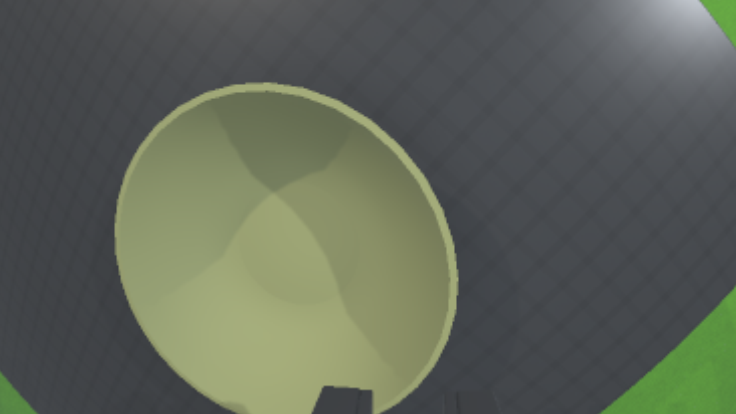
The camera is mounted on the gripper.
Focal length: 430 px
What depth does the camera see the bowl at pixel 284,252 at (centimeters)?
From where the picture was taken, the bowl at pixel 284,252 is about 21.6 cm away.

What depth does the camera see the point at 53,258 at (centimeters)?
From where the picture was taken, the point at 53,258 is about 25.4 cm away.

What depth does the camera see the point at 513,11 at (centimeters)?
From where the picture was taken, the point at 513,11 is about 17.4 cm away.

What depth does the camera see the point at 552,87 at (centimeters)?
From where the picture was taken, the point at 552,87 is about 17.9 cm away.

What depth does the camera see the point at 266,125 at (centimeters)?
From where the picture was taken, the point at 266,125 is about 18.2 cm away.

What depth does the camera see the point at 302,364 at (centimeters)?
From where the picture was taken, the point at 302,364 is about 21.1 cm away.

